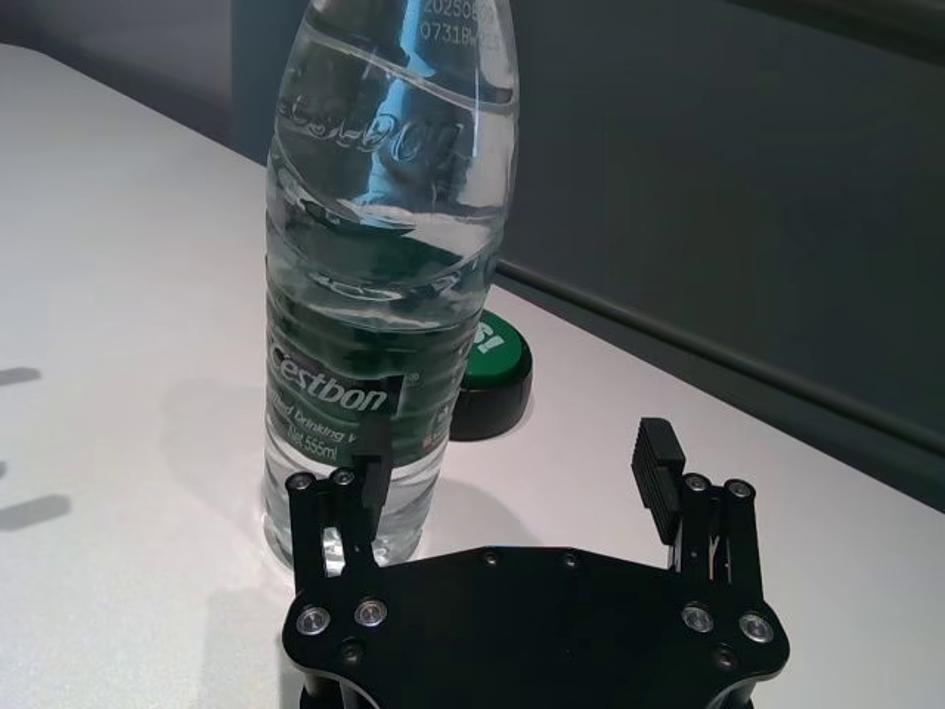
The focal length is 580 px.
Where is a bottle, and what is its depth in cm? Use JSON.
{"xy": [392, 154], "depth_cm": 12.1}
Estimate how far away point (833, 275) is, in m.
0.623
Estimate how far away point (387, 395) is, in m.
0.154
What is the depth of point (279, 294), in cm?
14.7
